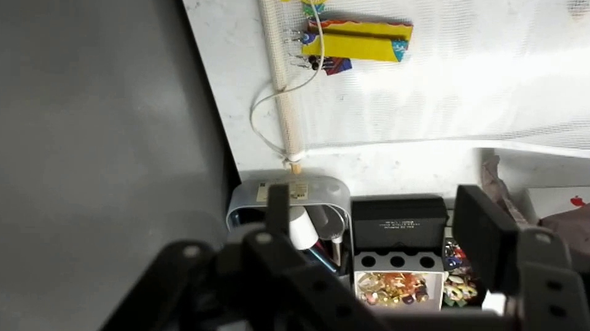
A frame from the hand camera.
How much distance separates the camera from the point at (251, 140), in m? 0.544
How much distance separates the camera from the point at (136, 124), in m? 0.350
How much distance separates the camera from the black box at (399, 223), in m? 0.563
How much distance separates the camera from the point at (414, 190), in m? 0.575
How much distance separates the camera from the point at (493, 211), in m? 0.142
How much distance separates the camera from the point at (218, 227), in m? 0.562
